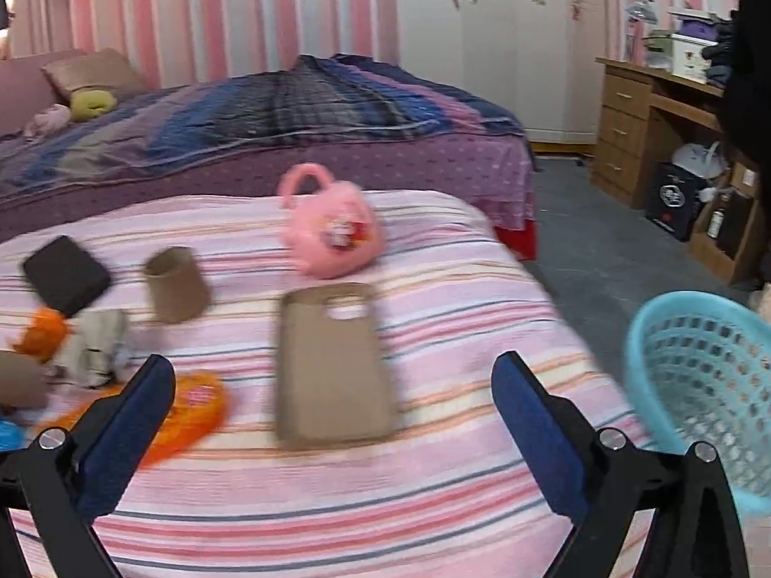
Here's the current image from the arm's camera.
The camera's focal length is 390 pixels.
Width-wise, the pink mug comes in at 0.077 m.
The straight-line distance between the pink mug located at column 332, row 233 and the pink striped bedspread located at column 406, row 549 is 0.237 m.
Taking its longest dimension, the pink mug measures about 0.108 m.
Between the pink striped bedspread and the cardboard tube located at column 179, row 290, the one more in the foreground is the pink striped bedspread.
